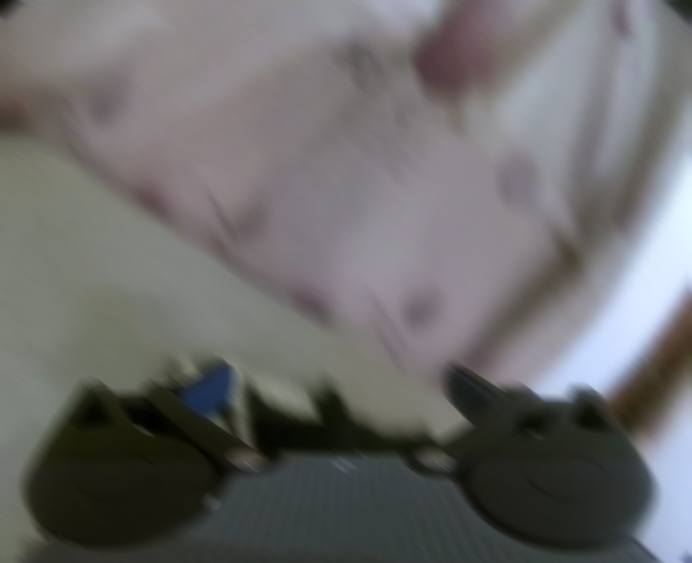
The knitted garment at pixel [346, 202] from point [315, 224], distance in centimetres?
4.5 cm

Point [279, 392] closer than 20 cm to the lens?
no

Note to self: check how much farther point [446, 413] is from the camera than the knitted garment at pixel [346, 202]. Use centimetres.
10.4 cm

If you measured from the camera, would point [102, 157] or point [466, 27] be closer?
point [466, 27]

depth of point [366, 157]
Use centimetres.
33.4 cm

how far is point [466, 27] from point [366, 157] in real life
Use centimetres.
18.3 cm

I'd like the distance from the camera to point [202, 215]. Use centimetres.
37.1 cm

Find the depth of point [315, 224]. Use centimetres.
37.6 cm

